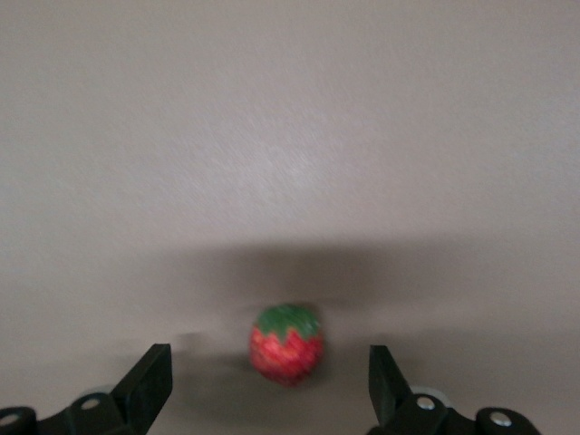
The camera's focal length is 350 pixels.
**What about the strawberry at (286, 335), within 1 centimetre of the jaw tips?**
No.

